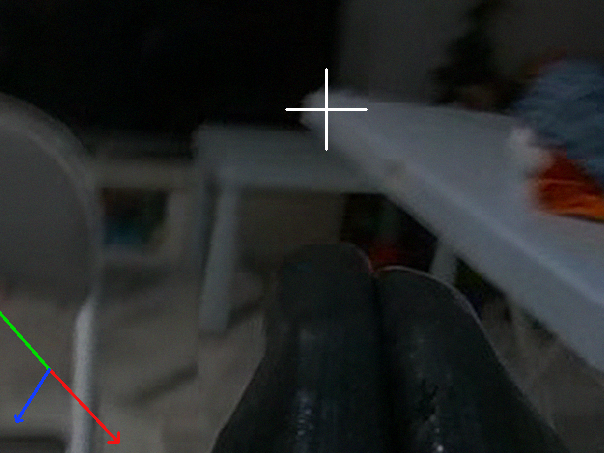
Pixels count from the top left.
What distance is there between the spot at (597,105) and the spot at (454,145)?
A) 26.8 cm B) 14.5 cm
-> A) 26.8 cm
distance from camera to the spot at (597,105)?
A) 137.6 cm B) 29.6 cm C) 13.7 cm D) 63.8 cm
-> D) 63.8 cm
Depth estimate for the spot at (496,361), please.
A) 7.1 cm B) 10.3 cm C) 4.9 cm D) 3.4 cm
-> A) 7.1 cm
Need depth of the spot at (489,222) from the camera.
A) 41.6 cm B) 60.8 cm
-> B) 60.8 cm
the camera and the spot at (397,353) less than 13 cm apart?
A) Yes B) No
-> A) Yes
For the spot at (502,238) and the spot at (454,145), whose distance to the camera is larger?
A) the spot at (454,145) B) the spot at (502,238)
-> A) the spot at (454,145)
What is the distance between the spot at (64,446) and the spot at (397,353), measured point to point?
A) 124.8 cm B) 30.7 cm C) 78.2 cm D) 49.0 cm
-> C) 78.2 cm
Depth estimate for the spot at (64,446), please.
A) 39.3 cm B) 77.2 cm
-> B) 77.2 cm
